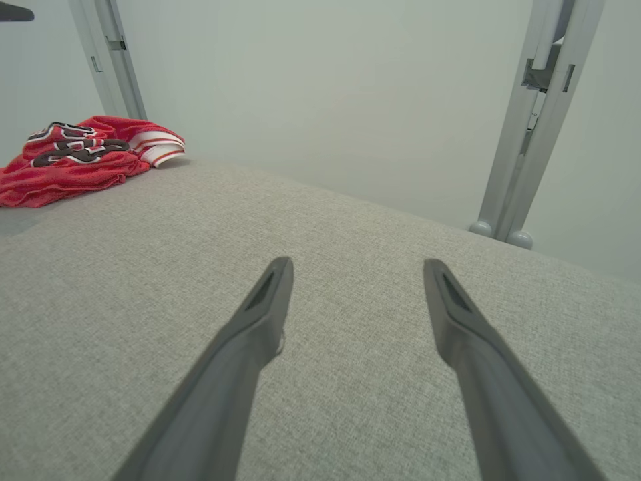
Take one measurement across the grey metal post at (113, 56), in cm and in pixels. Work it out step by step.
True span ≈ 11.0 cm
Endpoints: (88, 64), (128, 53)
Apparent span = √((128 − 88)² + (64 − 53)²) = 41 px
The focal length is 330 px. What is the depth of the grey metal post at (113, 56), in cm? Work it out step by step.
Depth = focal length × true span / apparent span = 330 × 11.0 / 41 = 88.5 cm
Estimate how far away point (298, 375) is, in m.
0.176
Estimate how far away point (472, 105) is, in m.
0.513
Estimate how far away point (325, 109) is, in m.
0.652
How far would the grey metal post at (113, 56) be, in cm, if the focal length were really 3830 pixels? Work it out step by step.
Depth = focal length × true span / apparent span = 3830 × 11.0 / 41 = 1027.6 cm
